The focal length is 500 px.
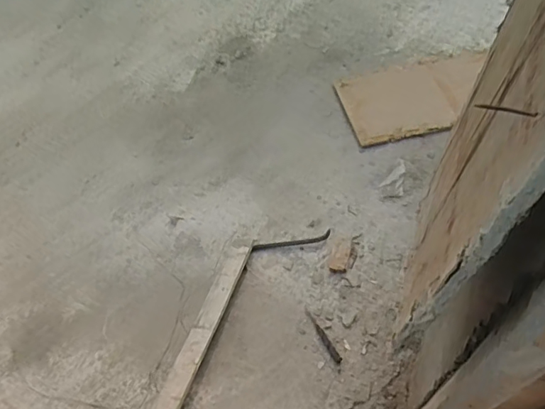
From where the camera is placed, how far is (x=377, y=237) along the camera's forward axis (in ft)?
5.44

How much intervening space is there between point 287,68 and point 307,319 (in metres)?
1.16

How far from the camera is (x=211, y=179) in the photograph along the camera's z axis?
1.87 metres

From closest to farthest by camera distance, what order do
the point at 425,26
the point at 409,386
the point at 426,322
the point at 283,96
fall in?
1. the point at 426,322
2. the point at 409,386
3. the point at 283,96
4. the point at 425,26

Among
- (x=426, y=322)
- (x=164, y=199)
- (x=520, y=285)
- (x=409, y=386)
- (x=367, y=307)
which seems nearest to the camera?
(x=520, y=285)

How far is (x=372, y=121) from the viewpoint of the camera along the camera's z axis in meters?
1.91

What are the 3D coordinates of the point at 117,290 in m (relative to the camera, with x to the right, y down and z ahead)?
(-0.521, 0.287, 1.685)

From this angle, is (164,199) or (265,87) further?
(265,87)

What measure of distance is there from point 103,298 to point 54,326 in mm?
178

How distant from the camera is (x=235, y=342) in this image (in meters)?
1.52

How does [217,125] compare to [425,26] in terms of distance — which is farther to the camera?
[425,26]

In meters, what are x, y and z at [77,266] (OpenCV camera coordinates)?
(-0.687, 0.219, 1.769)

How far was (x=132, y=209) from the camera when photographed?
1.85 meters

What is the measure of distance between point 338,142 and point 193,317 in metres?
0.83

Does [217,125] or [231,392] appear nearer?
[231,392]

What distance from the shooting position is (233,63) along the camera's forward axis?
2.26 m

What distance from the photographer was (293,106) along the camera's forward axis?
6.629ft

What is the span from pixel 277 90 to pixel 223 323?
1.03 meters

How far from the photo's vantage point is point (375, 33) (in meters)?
2.30

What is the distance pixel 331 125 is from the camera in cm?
193.4

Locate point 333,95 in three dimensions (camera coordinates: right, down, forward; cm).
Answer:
(24.6, -44.1, 203.1)

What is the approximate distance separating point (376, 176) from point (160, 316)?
2.896 ft

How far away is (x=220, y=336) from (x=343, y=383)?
38.8 cm
